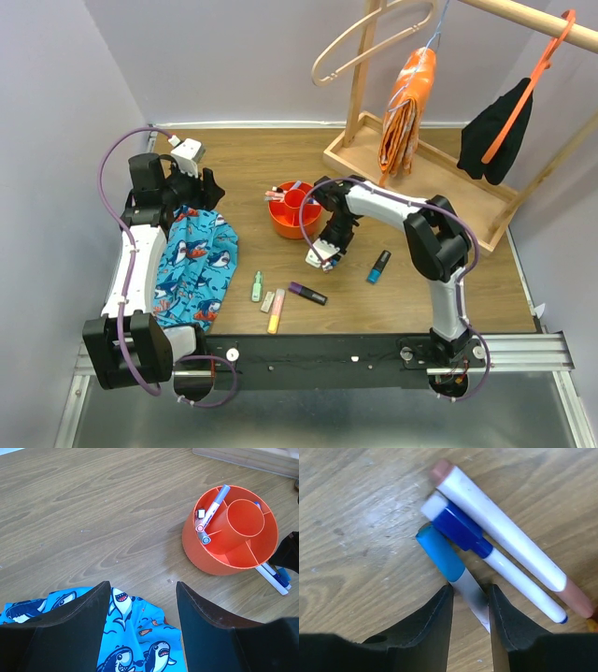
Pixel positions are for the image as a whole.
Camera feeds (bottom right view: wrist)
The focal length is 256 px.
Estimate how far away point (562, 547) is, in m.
0.141
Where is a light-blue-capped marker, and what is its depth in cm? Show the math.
Position in the image: (440, 553)
Edge pixels: (450, 583), (467, 570)
Apparent size = √((467 - 450)² + (583 - 570)²) = 21 px
Actual size ≈ 1.1 cm
Depth = focal length · actual size / apparent size = 256 · 1.1 / 21 = 13.4 cm
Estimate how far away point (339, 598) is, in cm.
15.3
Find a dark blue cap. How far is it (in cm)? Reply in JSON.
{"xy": [465, 531], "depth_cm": 12.0}
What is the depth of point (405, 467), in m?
0.117
